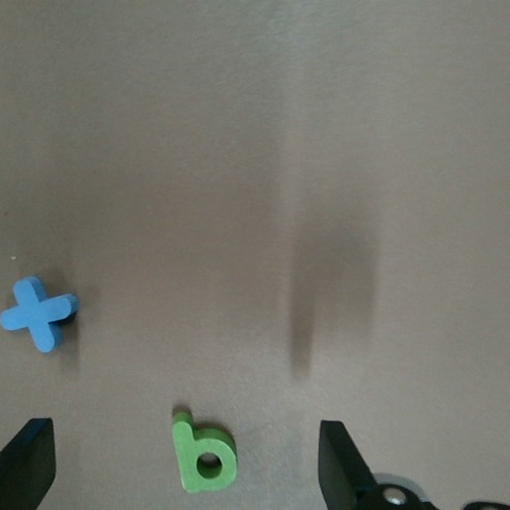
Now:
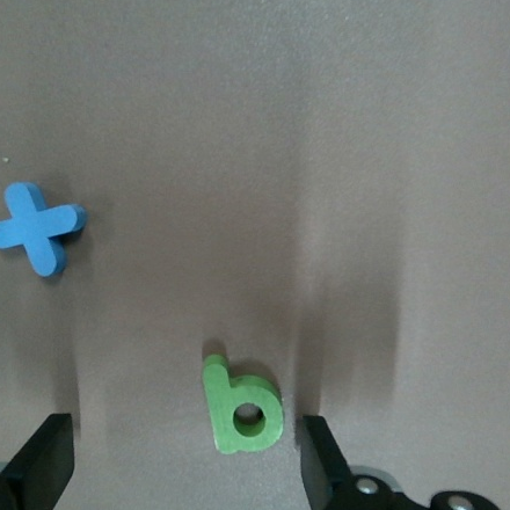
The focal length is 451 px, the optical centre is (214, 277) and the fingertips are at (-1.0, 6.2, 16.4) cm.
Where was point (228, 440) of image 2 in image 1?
[192, 482]
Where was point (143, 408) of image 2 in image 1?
[124, 454]
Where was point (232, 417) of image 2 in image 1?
[195, 464]
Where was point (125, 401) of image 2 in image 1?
[109, 449]
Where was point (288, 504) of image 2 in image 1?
out of view
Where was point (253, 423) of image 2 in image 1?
[212, 468]
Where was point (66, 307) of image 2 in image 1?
[61, 377]
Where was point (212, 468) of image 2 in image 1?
[181, 503]
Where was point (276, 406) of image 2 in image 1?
[230, 454]
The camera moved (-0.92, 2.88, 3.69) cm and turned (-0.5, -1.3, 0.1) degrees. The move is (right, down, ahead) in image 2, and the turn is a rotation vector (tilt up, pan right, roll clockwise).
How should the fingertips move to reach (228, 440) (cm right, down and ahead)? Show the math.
In image 1: (192, 482)
Lens distortion: small
With the camera's turn undone = (192, 482) rotated by (0.5, 1.3, -0.1) degrees = (203, 477)
Parallax in y = 477 - 440 = 37 px
Pixels from centre = 477 - 277 = 200 px
Depth = (focal length * move down - pixels from centre * move ahead) / parallax = (451 * 2.88 - 200 * 3.69) / 37 = (1298.88 - 738) / 37 = 560.88 / 37 = 15.2 cm
Right of the camera = (x - centre x) * depth / focal length = (228 - 214) * 15.2 / 451 = 0.5 cm
Down from the camera = (y - centre y) * depth / focal length = (440 - 277) * 15.2 / 451 = 5.5 cm
From the fingertips = (right, down, depth) - fingertips = (0.5, 5.5, 15.2) - (-1.0, 6.2, 16.4) = (1.5, -0.7, -1.2) cm
Between the fingers? yes
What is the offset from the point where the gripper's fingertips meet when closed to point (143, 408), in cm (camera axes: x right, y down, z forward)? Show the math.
In image 1: (124, 454)
Lens distortion: small
With the camera's turn undone = (124, 454) rotated by (0.5, 1.3, -0.1) degrees = (135, 449)
Parallax in y = 449 - 408 = 41 px
Pixels from centre = 449 - 277 = 172 px
Depth = (focal length * move down - pixels from centre * move ahead) / parallax = (451 * 2.88 - 172 * 3.69) / 41 = (1298.88 - 634.68) / 41 = 664.2 / 41 = 16.2 cm
Right of the camera = (x - centre x) * depth / focal length = (143 - 214) * 16.2 / 451 = -2.6 cm
Down from the camera = (y - centre y) * depth / focal length = (408 - 277) * 16.2 / 451 = 4.7 cm
From the fingertips = (right, down, depth) - fingertips = (-2.6, 4.7, 16.2) - (-1.0, 6.2, 16.4) = (-1.6, -1.5, -0.2) cm
Between the fingers? maybe
